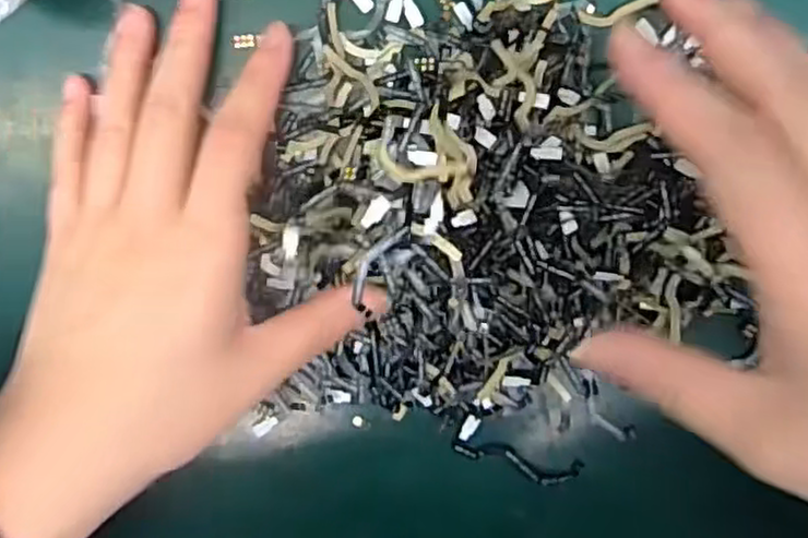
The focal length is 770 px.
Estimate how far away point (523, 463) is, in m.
0.307
